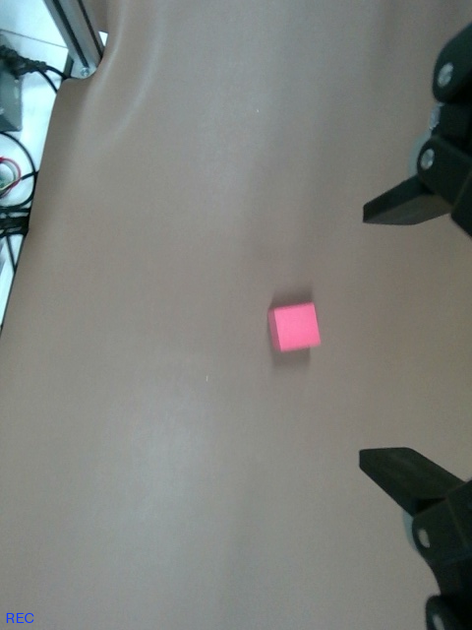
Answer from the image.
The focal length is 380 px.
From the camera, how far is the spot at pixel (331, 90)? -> 24in
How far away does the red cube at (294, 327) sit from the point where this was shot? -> 21in
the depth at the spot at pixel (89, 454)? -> 23in
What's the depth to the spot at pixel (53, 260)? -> 23in
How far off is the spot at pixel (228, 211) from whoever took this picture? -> 24in
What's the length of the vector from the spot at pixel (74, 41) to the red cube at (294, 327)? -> 20in
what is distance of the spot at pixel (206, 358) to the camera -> 23in
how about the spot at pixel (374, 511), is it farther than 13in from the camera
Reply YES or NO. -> YES
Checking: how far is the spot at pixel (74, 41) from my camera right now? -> 21in
